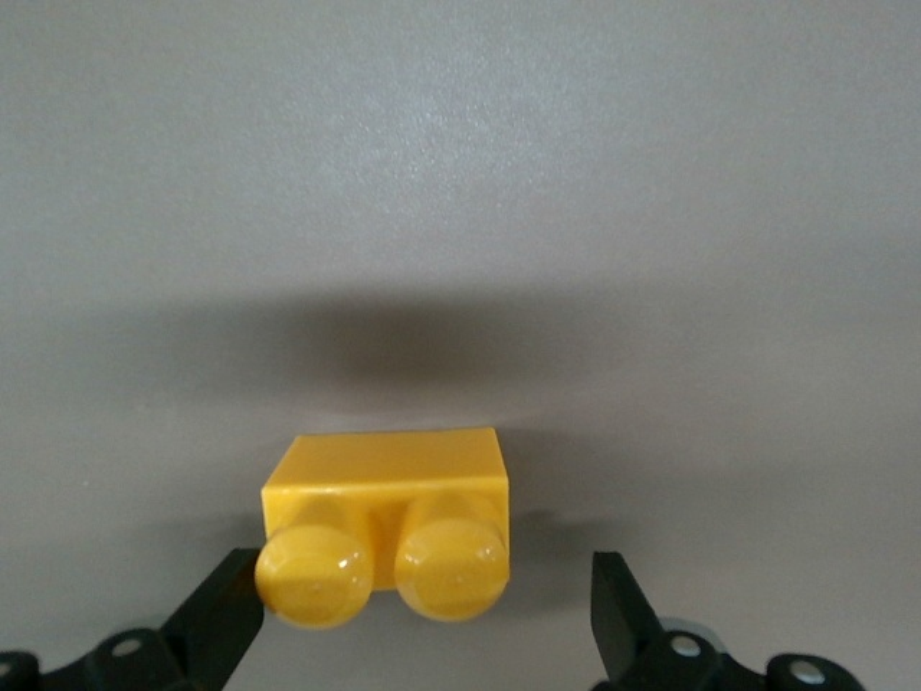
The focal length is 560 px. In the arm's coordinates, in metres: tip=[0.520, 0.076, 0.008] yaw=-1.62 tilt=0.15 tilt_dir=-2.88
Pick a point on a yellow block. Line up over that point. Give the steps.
Yellow block: at (382, 510)
Where the gripper would land: (430, 532)
Offset right in the picture ≈ -0.011 m
Offset up in the picture ≈ 0.026 m
Picture right, in the arm's axes = (cos(yaw), sin(yaw)) = (cos(-1.62), sin(-1.62)) = (-0.049, -0.999)
Picture up, in the arm's axes = (-sin(yaw), cos(yaw)) = (0.999, -0.049)
Move = offset right × picture right + offset up × picture up = -0.011 × (-0.049, -0.999) + 0.026 × (0.999, -0.049) = (0.027, 0.010) m
Target = tip + move = (0.520, 0.076) + (0.027, 0.010) = (0.547, 0.086) m
Length of the move = √(0.027² + 0.010²) = 0.029 m
Lined up to begin with (within 0.02 m)? 0.029 ≥ 0.02, so no
